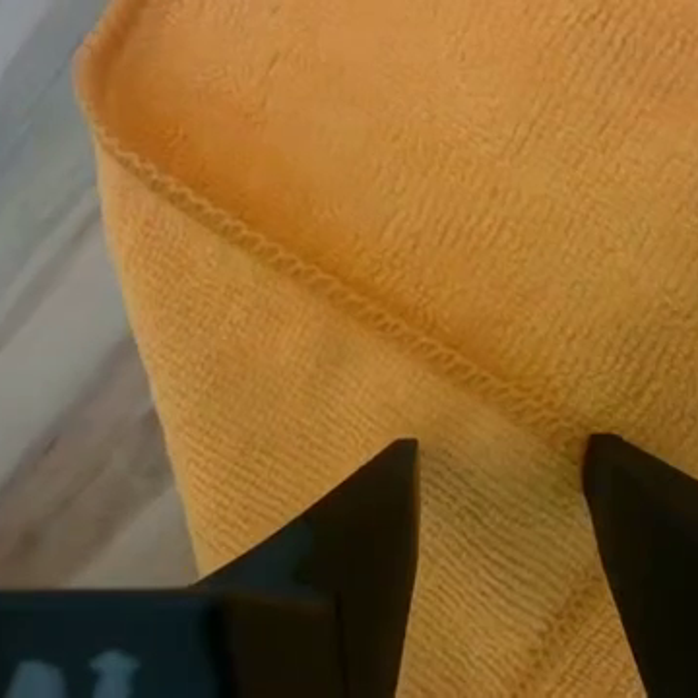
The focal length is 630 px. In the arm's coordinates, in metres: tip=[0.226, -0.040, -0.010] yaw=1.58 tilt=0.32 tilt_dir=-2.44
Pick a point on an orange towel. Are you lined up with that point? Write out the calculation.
Orange towel: at (510, 223)
Spot straight below the gripper: (502, 461)
Error right in the image: about 0.001 m
Error up in the image: about 0.042 m
Image right, in the arm's axes = (cos(yaw), sin(yaw)) = (cos(1.58), sin(1.58)) = (-0.009, 1.000)
Image up, in the arm's axes = (-sin(yaw), cos(yaw)) = (-1.000, -0.009)
Move = error right * image right + error up * image up = 0.001 * (-0.009, 1.000) + 0.042 * (-1.000, -0.009) = (-0.042, 0.001) m
Goal = tip + move = (0.226, -0.040) + (-0.042, 0.001) = (0.184, -0.039) m
Distance to move = sqrt((-0.042)^2 + 0.001^2) = 0.042 m
Lined up (within 0.02 m)? 0.042 >= 0.02, so no
